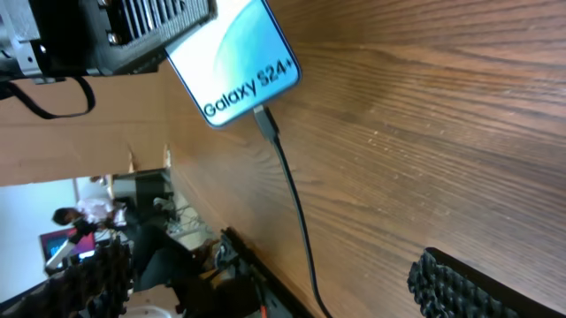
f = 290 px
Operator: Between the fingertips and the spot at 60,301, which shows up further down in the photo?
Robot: The spot at 60,301
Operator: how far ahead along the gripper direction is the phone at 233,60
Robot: About 11.8 centimeters
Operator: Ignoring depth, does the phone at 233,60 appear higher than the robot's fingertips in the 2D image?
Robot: Yes
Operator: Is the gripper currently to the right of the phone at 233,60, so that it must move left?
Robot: Yes
